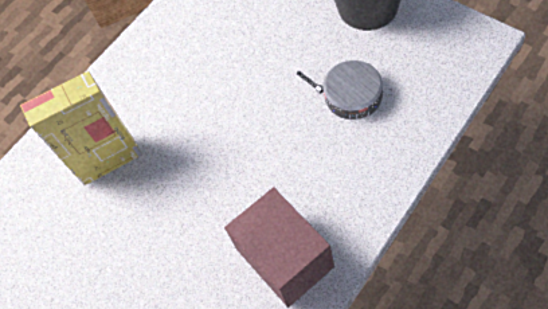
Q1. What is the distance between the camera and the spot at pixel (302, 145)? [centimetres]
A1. 98.6 centimetres

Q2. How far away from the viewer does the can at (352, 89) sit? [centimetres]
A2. 97.6 centimetres

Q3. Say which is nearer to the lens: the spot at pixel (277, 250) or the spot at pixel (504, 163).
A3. the spot at pixel (277, 250)

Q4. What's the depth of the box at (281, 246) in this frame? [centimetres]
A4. 83.3 centimetres

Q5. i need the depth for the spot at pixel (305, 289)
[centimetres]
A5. 87.7 centimetres

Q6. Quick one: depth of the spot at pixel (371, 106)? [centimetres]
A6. 97.1 centimetres

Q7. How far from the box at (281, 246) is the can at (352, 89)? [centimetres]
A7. 26.6 centimetres

